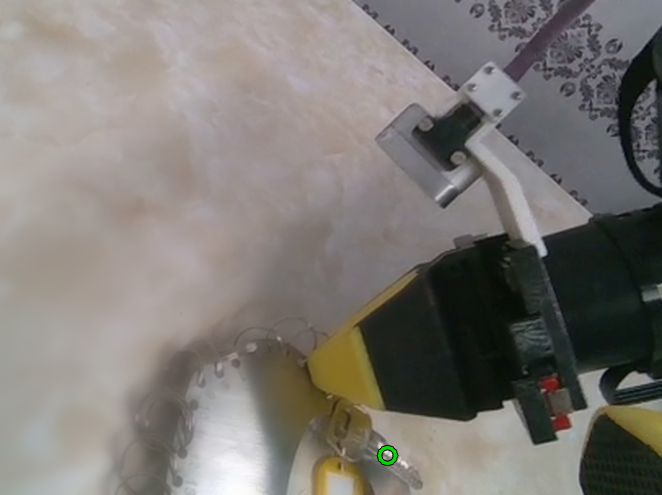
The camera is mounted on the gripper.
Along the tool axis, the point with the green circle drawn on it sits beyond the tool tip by 14.0 cm.
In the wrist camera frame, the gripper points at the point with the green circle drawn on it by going down.
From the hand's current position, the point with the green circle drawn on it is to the right.
